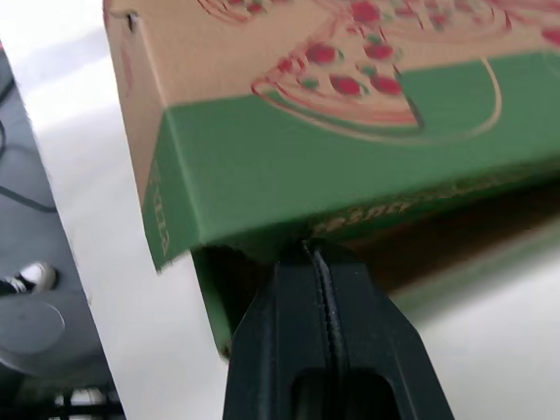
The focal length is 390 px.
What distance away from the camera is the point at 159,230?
0.101 m

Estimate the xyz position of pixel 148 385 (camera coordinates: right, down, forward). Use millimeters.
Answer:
(-59, 79, 171)

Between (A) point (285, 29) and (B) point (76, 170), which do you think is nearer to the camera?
(A) point (285, 29)

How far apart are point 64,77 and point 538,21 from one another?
31.9cm

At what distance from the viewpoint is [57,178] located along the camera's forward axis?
0.245 m

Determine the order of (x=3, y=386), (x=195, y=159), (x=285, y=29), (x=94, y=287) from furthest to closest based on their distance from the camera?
(x=3, y=386), (x=94, y=287), (x=285, y=29), (x=195, y=159)

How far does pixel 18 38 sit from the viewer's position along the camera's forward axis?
1.165 ft

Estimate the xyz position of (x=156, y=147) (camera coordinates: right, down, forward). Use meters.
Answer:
(-0.032, -0.016, 0.099)

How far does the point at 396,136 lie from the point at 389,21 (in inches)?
2.46

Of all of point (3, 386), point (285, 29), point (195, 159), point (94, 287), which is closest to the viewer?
point (195, 159)

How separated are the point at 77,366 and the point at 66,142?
20.1 centimetres

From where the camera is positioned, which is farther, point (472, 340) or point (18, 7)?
point (18, 7)

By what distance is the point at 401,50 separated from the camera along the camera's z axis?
12.7 cm

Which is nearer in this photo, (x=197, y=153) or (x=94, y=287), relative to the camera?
(x=197, y=153)

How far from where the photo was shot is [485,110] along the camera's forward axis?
0.114 metres

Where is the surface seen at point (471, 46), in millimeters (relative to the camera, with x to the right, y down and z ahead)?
(68, -58, 136)

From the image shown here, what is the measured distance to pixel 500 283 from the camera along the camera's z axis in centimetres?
17.1

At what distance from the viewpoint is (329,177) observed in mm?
88

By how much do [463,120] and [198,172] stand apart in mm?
77

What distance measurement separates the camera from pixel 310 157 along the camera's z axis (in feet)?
0.298

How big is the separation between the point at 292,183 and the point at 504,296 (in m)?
0.135

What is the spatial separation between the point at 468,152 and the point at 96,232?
19.4cm

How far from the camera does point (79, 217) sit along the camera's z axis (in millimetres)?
223
